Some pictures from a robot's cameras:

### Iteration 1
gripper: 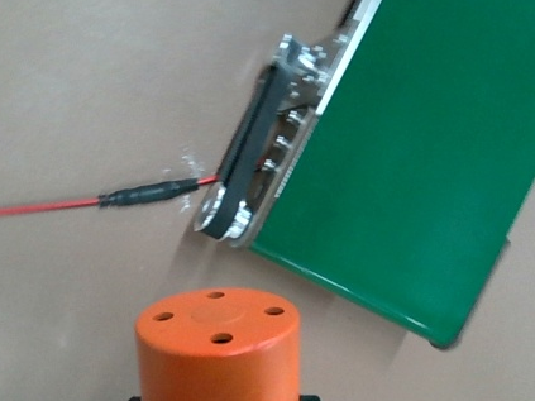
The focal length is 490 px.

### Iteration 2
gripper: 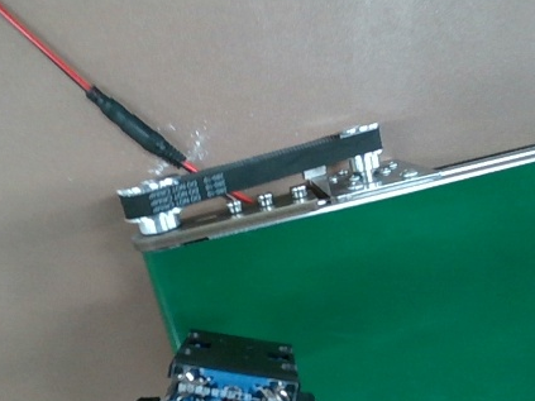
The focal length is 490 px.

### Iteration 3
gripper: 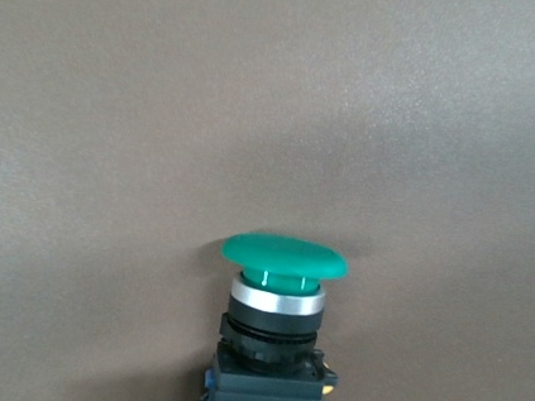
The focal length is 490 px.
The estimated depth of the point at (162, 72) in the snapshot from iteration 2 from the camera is 10.2 inches.
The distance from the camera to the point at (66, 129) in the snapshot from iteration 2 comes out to 10.2 inches.
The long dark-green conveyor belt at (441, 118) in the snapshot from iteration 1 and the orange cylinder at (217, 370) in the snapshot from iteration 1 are 8.8 inches apart.
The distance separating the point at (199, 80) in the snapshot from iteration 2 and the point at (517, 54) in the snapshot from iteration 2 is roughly 6.8 inches.
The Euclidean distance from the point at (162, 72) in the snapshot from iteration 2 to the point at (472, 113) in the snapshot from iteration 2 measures 6.7 inches.
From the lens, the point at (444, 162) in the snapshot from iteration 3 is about 6.9 inches away.
